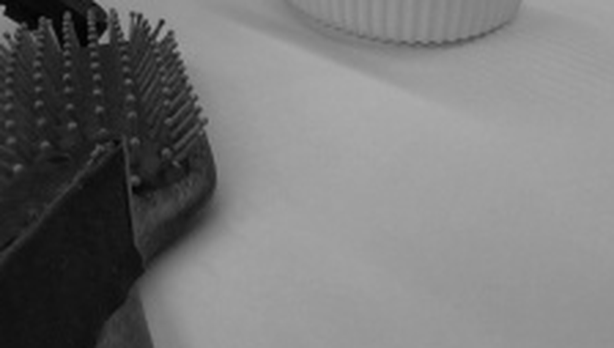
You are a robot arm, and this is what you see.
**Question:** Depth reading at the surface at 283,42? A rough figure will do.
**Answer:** 31 centimeters

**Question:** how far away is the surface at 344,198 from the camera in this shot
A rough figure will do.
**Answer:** 22 centimeters

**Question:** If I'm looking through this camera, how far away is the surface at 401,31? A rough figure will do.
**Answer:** 29 centimeters

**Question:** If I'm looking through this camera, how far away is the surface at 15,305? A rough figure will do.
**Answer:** 7 centimeters

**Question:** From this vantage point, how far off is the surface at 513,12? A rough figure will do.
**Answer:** 31 centimeters

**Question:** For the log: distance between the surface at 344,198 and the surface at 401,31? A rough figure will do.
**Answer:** 12 centimeters

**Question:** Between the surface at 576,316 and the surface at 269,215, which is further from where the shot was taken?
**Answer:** The surface at 269,215

